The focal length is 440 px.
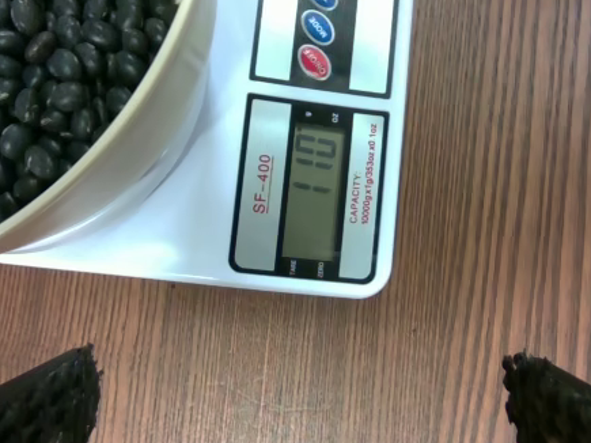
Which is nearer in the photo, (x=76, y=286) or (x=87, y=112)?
(x=87, y=112)

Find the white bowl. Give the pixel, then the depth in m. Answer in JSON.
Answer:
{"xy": [129, 117], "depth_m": 0.088}

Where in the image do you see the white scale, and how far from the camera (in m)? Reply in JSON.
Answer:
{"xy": [197, 212], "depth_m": 0.166}

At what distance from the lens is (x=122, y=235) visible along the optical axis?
16.5 centimetres

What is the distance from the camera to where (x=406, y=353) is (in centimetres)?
18.0

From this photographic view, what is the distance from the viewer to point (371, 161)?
17.1 centimetres

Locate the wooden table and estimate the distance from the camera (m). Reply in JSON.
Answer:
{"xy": [557, 136], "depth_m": 0.182}

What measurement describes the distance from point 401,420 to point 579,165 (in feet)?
0.429

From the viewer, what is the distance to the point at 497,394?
0.177m

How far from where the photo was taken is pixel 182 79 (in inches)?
4.05

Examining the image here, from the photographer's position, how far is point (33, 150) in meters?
0.135

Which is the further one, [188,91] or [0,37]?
[0,37]

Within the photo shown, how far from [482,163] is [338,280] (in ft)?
0.262

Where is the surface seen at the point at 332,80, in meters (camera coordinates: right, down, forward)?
(0.014, -0.055, 0.172)

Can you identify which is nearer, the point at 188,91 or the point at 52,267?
the point at 188,91

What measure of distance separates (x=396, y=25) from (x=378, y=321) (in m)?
0.120

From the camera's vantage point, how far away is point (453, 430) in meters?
0.177

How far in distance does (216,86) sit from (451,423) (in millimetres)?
164

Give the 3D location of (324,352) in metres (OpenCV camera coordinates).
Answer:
(0.012, 0.054, 0.182)

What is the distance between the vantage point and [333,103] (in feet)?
0.562
